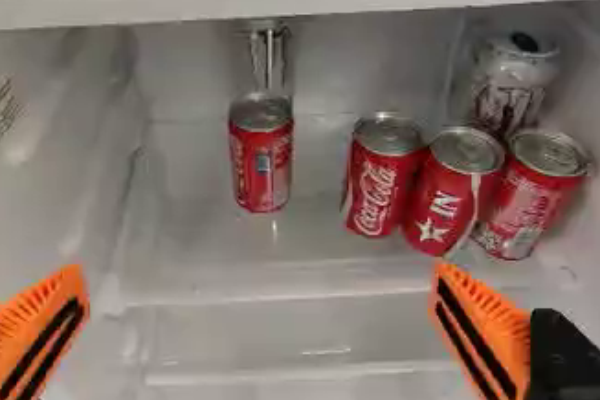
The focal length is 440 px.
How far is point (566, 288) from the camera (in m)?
0.363
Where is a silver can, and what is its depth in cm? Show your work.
Position in the image: (507, 79)
Endpoints: (470, 63), (544, 96)
Span in the image = sqrt((544 - 470)**2 + (96 - 63)**2) = 81 px
Physical span ~ 6.0 cm
Distance = focal length * physical span / span in the image = 440 * 6.0 / 81 = 32.6 cm
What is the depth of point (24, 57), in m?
0.252
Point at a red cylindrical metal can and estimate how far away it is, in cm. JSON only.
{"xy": [463, 166], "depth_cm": 31.9}
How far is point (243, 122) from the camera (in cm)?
36.6
